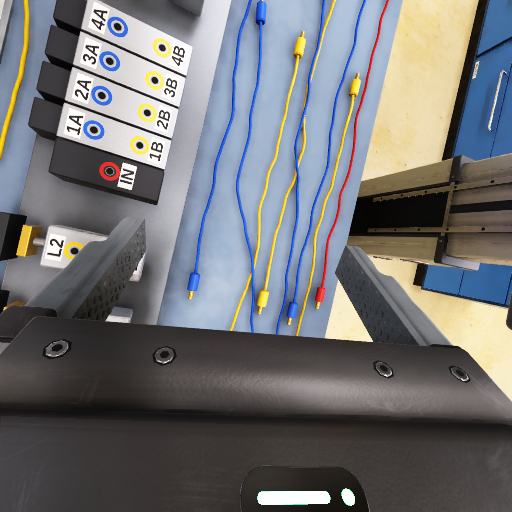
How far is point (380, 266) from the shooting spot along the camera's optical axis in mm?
1643

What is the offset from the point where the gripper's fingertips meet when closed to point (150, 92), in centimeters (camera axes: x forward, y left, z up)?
(13.7, 10.9, 17.2)

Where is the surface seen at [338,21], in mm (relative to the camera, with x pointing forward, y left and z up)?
(426, -131, 373)

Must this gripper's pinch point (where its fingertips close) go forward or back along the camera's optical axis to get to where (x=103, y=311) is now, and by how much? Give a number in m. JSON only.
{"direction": "back", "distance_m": 0.054}

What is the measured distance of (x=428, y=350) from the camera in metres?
0.07

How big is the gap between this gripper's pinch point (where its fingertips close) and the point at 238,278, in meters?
0.25

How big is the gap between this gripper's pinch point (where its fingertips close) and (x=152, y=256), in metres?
0.23

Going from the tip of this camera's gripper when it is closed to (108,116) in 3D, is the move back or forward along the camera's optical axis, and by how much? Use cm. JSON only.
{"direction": "forward", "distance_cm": 12.7}

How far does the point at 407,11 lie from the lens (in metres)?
1.56

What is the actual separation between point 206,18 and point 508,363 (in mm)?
3076

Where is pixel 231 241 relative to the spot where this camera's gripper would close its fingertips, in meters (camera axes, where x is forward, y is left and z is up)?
(0.241, 0.031, 0.017)

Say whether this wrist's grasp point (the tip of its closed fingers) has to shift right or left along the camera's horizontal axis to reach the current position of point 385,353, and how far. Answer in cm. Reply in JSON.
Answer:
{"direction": "right", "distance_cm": 3.8}

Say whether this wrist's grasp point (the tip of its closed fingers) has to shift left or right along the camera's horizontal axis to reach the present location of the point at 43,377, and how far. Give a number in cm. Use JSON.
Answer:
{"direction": "left", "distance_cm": 3.4}

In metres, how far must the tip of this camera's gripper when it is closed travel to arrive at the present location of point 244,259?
0.25

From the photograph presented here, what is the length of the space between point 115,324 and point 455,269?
1809 millimetres

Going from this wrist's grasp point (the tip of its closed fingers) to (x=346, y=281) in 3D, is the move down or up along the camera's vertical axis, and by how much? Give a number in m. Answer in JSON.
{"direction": "down", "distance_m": 0.019}

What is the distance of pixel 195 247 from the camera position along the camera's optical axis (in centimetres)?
37.7

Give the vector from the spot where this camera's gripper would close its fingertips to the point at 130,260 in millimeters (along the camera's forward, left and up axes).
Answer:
(-31, 52, -7)

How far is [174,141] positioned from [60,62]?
0.13 m

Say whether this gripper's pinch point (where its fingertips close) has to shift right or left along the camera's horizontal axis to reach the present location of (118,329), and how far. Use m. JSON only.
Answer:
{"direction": "left", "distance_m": 0.026}
